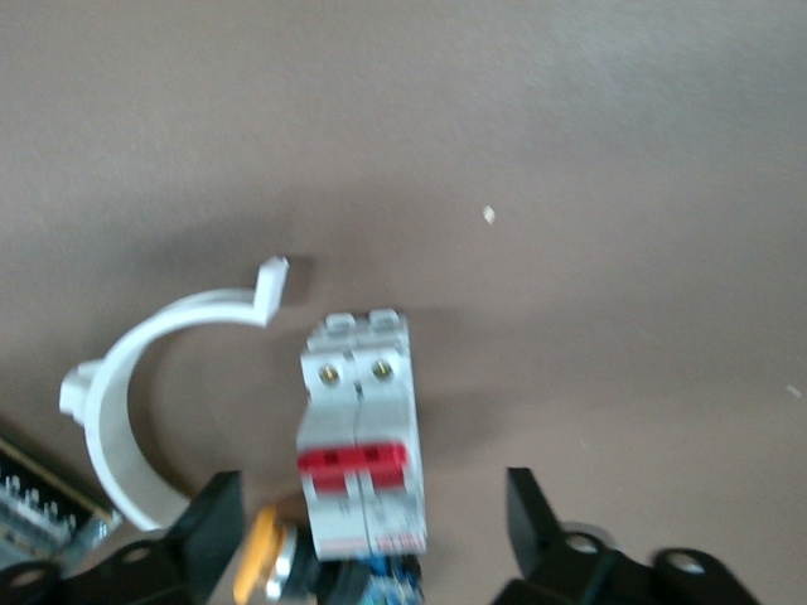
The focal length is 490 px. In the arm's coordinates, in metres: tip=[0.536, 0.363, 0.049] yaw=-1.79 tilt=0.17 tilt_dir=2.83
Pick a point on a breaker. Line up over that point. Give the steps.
Breaker: at (359, 434)
Spot straight below the gripper: (374, 482)
Error right in the image: about -0.003 m
Error up in the image: about 0.025 m
Image right, in the arm's axes = (cos(yaw), sin(yaw)) = (cos(-1.79), sin(-1.79)) = (-0.217, -0.976)
Image up, in the arm's axes = (-sin(yaw), cos(yaw)) = (0.976, -0.217)
Move = error right * image right + error up * image up = -0.003 * (-0.217, -0.976) + 0.025 * (0.976, -0.217) = (0.025, -0.002) m
New position = tip + move = (0.536, 0.363) + (0.025, -0.002) = (0.561, 0.361) m
Length of the move = sqrt(0.025^2 + (-0.002)^2) = 0.025 m
Lined up before the move (within 0.02 m)? 0.025 >= 0.02, so no
